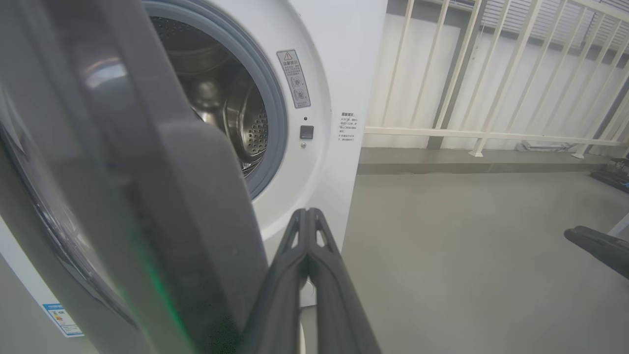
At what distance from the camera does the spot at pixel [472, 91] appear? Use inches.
~50.5 in
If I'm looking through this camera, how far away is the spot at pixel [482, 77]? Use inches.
~47.7 in
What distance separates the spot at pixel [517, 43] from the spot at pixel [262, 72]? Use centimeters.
~143.4 cm
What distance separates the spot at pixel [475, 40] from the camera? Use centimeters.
~114.7 cm
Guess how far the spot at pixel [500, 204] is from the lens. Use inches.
~41.7 in
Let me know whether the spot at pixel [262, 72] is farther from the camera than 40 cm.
nope
